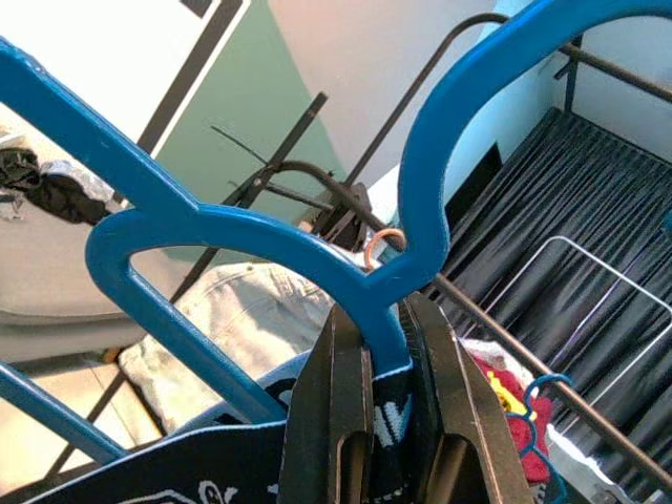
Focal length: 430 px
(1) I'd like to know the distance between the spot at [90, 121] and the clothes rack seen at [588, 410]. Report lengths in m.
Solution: Close to 0.542 metres.
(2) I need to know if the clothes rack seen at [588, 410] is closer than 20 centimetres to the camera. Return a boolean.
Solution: false
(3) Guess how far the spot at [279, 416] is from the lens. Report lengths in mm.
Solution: Approximately 99 millimetres.
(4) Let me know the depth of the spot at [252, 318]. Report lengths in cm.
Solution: 54.3 centimetres.
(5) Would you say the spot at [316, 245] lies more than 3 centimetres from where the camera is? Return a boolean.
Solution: true
